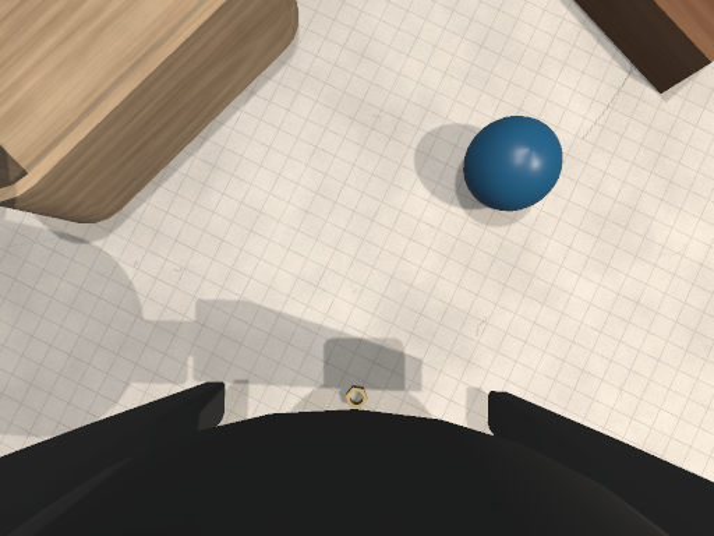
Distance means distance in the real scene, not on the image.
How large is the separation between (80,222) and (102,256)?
2.0cm

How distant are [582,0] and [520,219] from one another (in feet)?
0.392

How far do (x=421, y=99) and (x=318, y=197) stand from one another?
0.246 ft

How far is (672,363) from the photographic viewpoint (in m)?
0.195

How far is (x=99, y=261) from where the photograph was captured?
0.645 feet

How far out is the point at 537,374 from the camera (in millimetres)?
195

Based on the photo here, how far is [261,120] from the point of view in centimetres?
20.0

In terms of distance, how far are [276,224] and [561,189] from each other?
15.0 centimetres

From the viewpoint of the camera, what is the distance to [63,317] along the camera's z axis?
0.641 feet

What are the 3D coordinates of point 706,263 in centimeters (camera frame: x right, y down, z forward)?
(18.1, -0.3, 19.7)

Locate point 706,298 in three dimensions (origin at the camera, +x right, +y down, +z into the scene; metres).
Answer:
(0.181, 0.016, 0.196)

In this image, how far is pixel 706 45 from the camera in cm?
17.2

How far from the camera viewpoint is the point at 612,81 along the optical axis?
20.1 cm

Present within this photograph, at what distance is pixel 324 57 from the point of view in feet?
0.659
